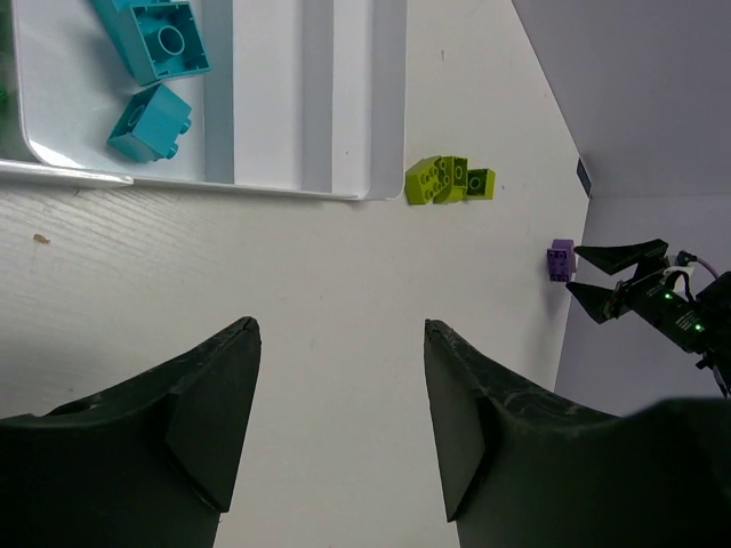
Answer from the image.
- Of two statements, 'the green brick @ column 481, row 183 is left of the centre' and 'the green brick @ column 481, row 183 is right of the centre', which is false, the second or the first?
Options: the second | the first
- the first
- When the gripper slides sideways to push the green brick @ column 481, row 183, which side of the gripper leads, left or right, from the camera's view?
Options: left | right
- right
